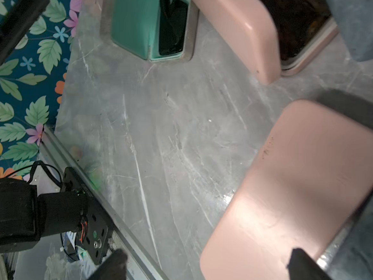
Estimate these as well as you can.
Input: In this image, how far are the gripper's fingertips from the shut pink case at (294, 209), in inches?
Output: Distance is 3.2 inches.
